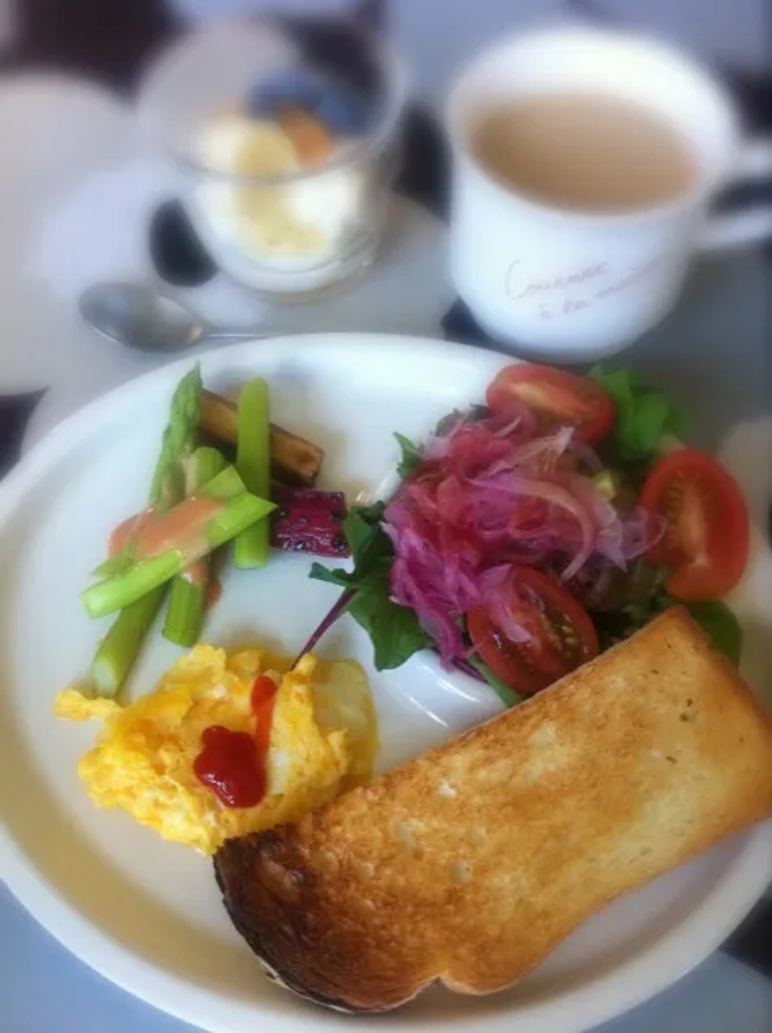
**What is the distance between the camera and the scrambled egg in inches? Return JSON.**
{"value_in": 19.4}

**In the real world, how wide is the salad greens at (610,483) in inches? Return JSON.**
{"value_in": 4.2}

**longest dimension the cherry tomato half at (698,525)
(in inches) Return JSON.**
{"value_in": 1.7}

